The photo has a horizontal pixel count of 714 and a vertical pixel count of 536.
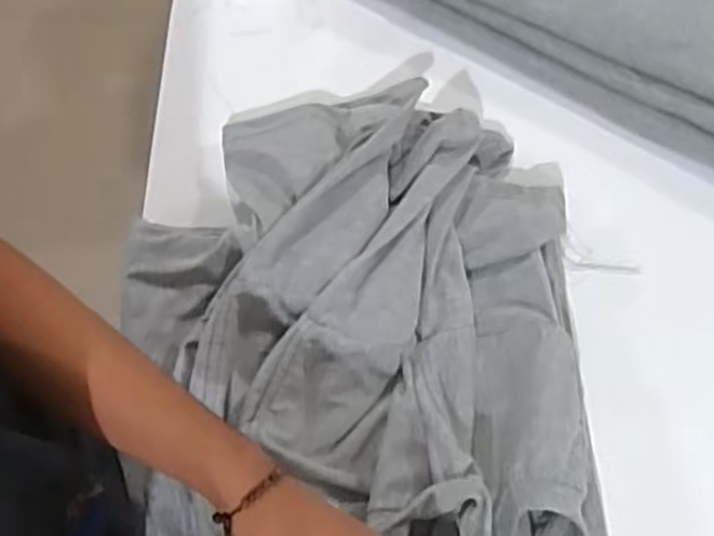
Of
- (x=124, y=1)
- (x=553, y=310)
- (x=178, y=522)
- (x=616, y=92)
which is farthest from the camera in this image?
(x=124, y=1)

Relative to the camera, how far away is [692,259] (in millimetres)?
666

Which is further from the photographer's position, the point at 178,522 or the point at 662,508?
the point at 662,508

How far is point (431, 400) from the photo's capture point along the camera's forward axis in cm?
57.2

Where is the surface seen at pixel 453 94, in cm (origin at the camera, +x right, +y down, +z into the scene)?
(8.2, -15.1, 69.4)

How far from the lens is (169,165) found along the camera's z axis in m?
0.636

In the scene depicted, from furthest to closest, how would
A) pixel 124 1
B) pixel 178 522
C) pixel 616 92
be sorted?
pixel 124 1, pixel 616 92, pixel 178 522

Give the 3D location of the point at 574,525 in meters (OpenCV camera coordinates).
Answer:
(0.145, 0.174, 0.560)

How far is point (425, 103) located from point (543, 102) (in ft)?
0.323

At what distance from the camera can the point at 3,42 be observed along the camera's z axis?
1.618 m

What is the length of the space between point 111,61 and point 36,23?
0.189 m

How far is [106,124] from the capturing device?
1.631m

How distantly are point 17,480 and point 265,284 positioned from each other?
0.810 ft

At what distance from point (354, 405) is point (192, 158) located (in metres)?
0.243

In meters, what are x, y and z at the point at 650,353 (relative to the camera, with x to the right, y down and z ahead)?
(0.230, 0.067, 0.656)

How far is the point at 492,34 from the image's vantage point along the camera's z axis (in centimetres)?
67.6

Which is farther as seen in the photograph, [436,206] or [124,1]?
[124,1]

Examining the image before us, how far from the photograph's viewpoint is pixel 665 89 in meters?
0.654

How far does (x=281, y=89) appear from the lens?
0.671 metres

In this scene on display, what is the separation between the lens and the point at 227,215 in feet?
2.062

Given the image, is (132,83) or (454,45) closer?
(454,45)

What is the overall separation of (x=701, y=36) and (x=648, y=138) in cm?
8.7

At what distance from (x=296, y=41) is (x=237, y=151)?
12.3 cm
